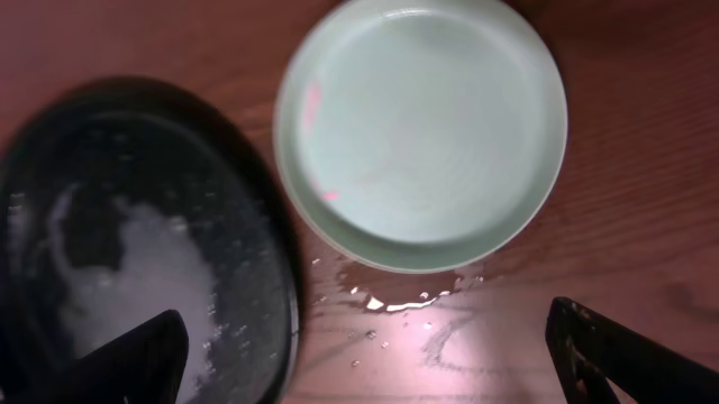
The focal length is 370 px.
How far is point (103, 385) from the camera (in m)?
0.067
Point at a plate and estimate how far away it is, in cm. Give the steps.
Pixel: (420, 117)
Opposite edges: (274, 136), (565, 136)
Size in the image = 565 - 274 = 291 px
True size ≈ 18.8 cm
Depth = focal length · true size / size in the image = 370 · 18.8 / 291 = 23.9 cm
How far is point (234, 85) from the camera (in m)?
0.296
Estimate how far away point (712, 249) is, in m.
0.227
